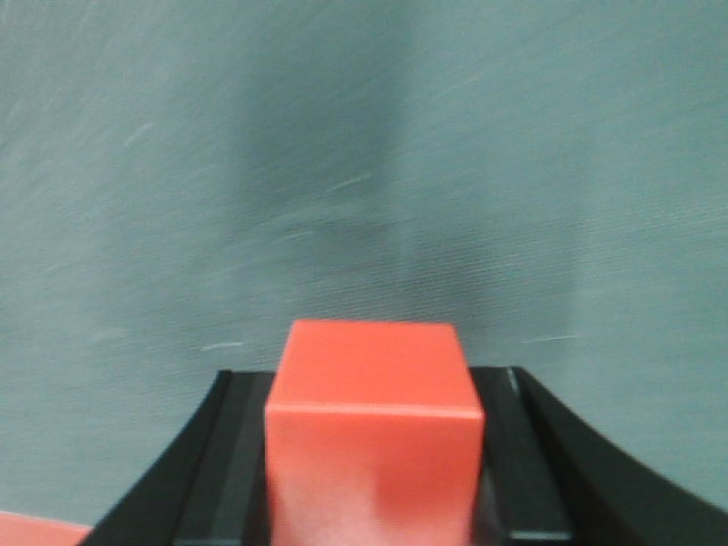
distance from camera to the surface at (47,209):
0.193 metres.
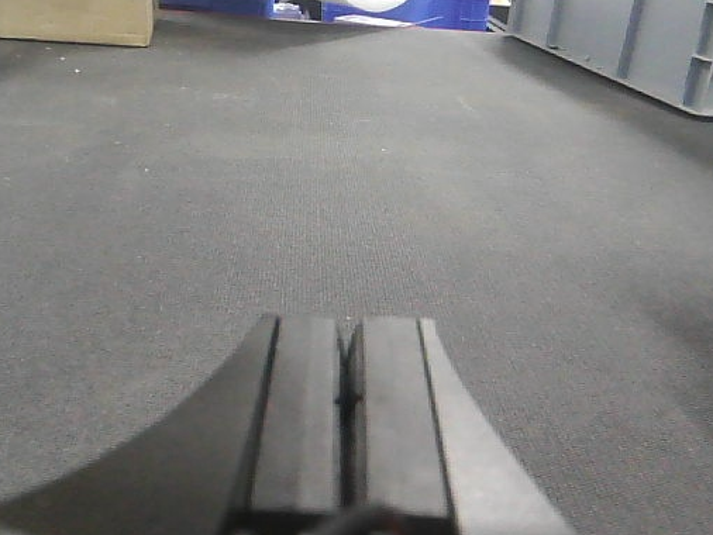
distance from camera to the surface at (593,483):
0.295 metres.
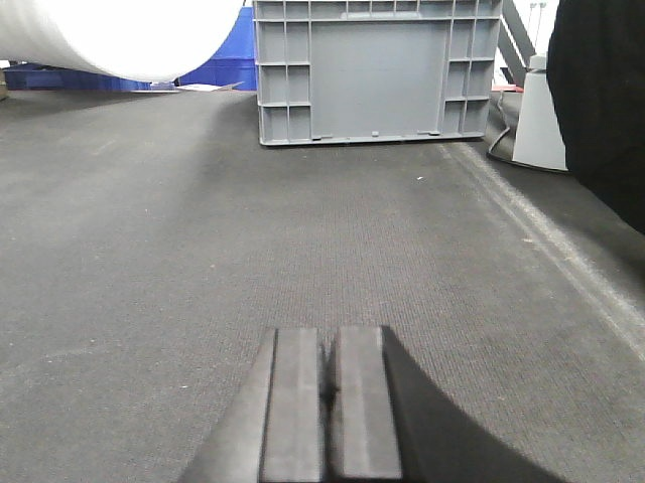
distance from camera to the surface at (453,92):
0.823 metres.
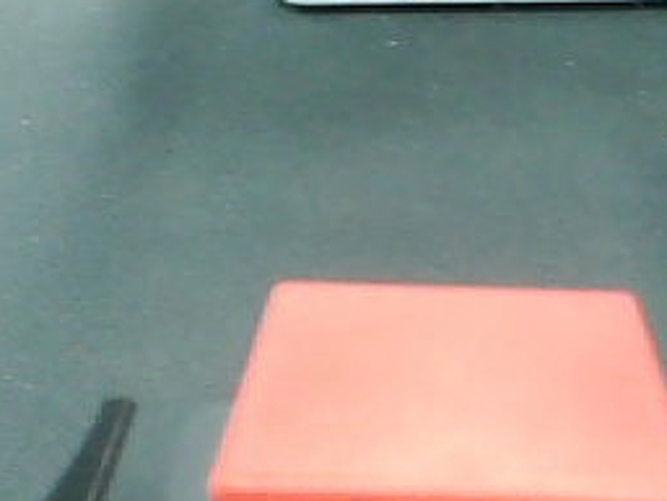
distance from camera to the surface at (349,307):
0.120 metres.
